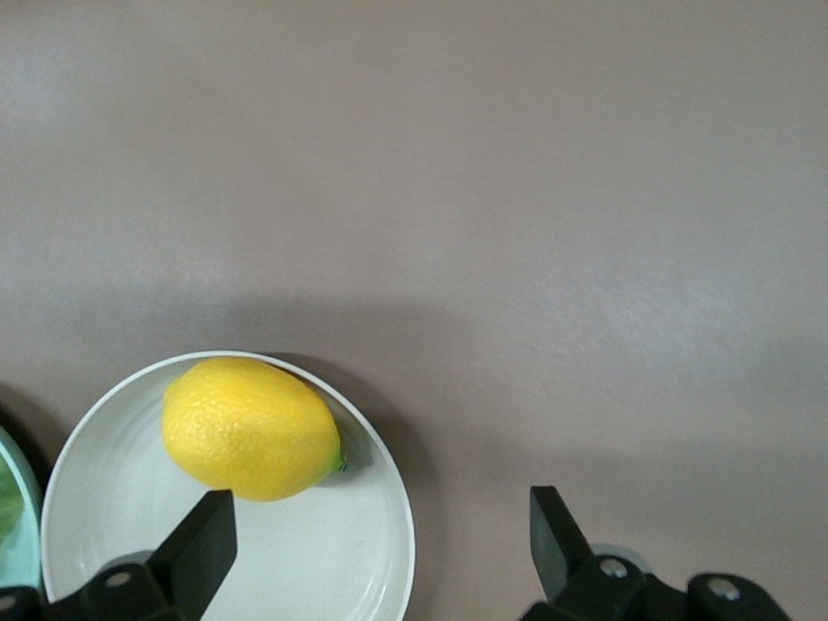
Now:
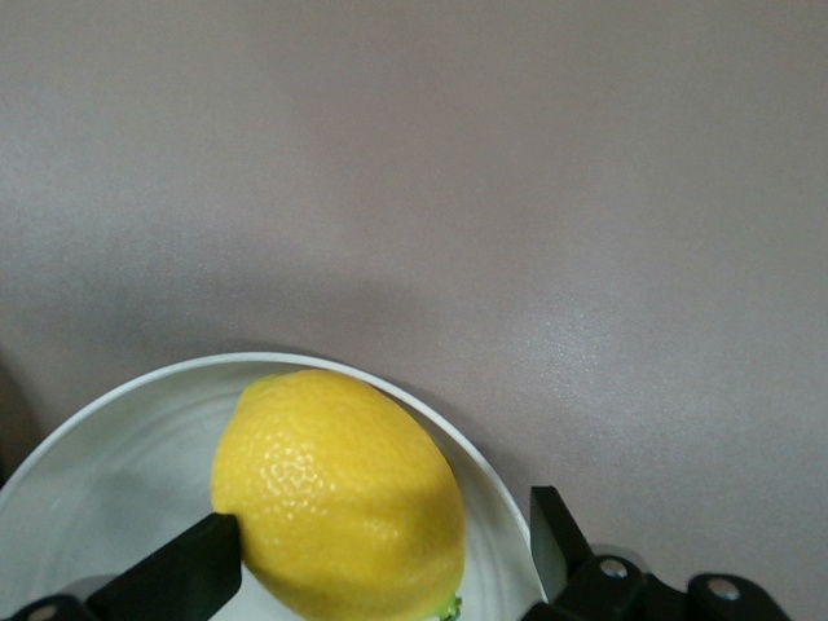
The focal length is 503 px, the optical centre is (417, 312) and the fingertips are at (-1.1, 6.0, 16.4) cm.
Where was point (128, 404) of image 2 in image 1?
[118, 402]
